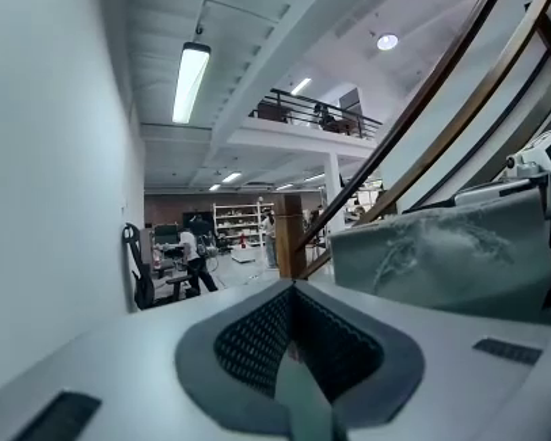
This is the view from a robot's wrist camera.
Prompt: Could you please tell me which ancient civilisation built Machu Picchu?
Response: Machu Picchu was built by the Inca civilisation.

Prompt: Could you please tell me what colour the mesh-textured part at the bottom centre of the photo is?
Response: The mesh-textured part is dark, close to black.

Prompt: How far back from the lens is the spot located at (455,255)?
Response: 0.6 feet

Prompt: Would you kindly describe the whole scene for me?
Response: This is a wide-angle view of a large indoor workspace with white walls and an upper level behind a railing. Wooden handrails rise on the right, and people and shelves can be seen in the background on the lower floor.

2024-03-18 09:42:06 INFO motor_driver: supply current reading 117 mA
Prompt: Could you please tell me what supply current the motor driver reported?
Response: The motor driver reported a supply current of 117 mA.

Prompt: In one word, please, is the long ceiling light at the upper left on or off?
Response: On

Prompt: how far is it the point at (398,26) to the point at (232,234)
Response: 25.6 feet

